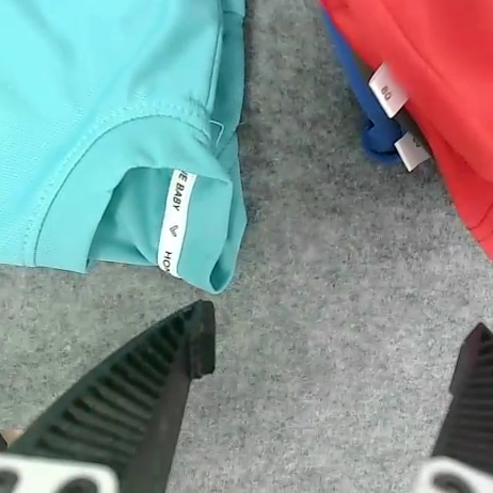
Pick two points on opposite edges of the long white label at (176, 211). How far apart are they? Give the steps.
Actual size ≈ 4.2 cm
Edge pixels: (166, 271), (184, 172)
Apparent size = √((184 - 166)² + (271 - 172)²) = 101 px
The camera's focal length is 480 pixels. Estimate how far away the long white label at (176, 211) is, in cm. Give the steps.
Depth = focal length × actual size / apparent size = 480 × 4.2 / 101 = 20.0 cm
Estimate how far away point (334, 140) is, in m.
0.220
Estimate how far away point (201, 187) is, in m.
0.193
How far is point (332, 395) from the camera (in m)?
0.249
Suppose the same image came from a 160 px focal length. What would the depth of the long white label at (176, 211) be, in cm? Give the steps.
Depth = focal length × actual size / apparent size = 160 × 4.2 / 101 = 6.7 cm
